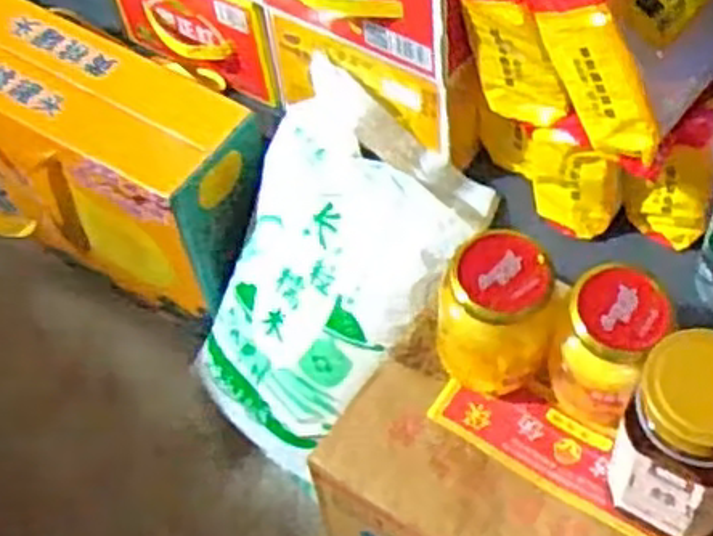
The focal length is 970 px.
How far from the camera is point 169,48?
99.0cm

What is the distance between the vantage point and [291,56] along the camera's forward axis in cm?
89.9

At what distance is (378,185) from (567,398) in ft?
0.826

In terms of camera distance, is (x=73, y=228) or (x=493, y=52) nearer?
(x=493, y=52)

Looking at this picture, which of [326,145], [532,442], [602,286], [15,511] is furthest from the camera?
[15,511]

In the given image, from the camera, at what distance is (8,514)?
100.3 cm

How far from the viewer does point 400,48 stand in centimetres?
78.0

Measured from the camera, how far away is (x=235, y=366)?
0.952 m

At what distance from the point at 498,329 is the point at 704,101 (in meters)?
0.252

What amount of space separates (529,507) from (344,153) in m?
0.346

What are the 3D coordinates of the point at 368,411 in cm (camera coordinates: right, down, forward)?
(1.0, 10.4, 73.1)

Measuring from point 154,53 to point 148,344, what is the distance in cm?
31.5

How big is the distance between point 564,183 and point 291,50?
280 mm

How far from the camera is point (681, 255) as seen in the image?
820 mm

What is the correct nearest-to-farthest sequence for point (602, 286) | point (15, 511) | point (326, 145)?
point (602, 286) → point (326, 145) → point (15, 511)

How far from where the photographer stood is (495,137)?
886 mm

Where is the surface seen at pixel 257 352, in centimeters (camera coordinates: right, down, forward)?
(-8.8, 7.6, 93.1)

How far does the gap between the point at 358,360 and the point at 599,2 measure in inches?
15.54

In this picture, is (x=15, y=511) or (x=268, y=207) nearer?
(x=268, y=207)

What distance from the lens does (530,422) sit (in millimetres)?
730

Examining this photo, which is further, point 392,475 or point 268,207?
point 268,207

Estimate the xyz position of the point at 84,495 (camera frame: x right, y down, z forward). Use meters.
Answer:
(-0.259, 0.217, 1.025)

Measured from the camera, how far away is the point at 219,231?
94.0cm
